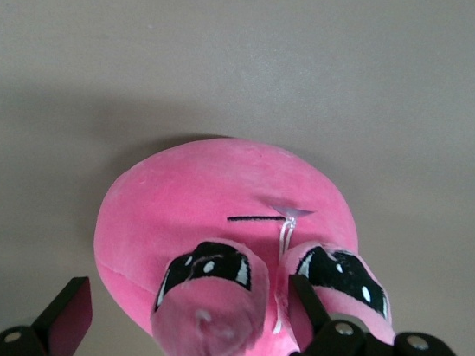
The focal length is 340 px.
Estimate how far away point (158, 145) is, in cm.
29.7
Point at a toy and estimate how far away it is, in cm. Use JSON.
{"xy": [207, 225], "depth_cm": 18.1}
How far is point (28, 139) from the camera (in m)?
0.289
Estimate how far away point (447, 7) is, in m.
0.288
